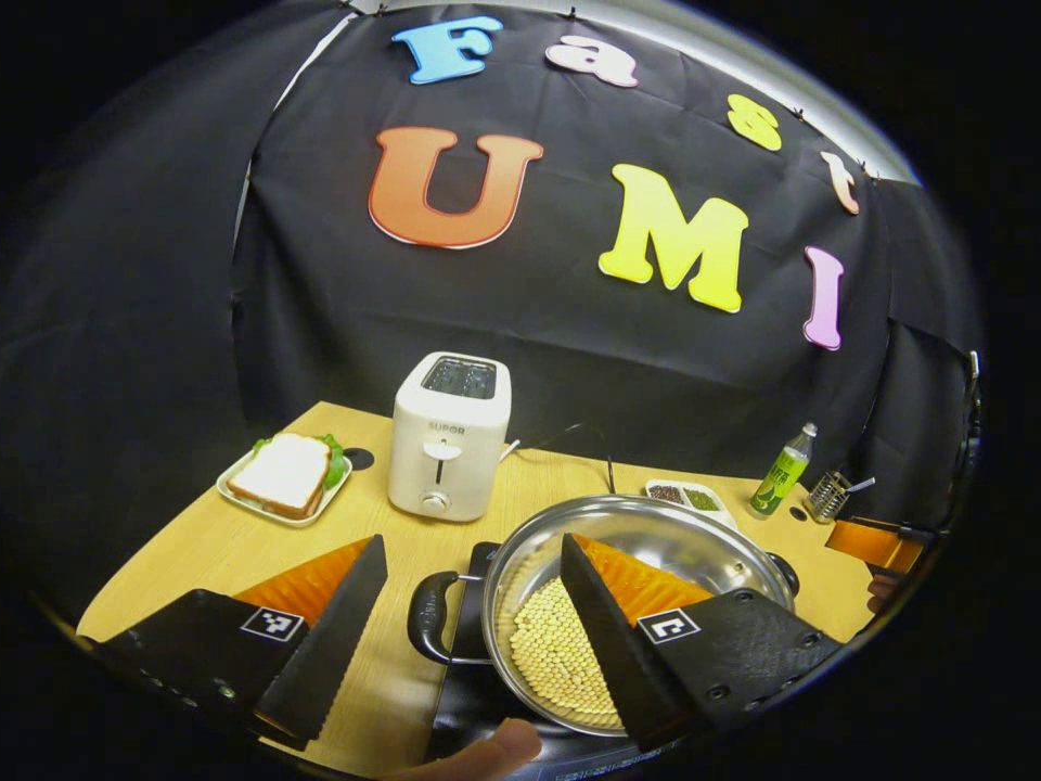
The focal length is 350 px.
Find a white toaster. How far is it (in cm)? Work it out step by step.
Location: (455, 388)
Edges: (392, 425), (503, 446)
Size in pixels = √((503 − 392)² + (446 − 425)²) = 113 px
Real size ≈ 11.1 cm
Distance = focal length × real size ÷ size in pixels = 350 × 11.1 ÷ 113 = 34.4 cm
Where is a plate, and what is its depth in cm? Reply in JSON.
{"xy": [330, 491], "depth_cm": 35.5}
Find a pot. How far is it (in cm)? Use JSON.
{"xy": [647, 527], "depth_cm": 27.8}
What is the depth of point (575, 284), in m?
0.592
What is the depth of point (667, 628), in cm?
6.2
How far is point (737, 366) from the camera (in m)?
0.627
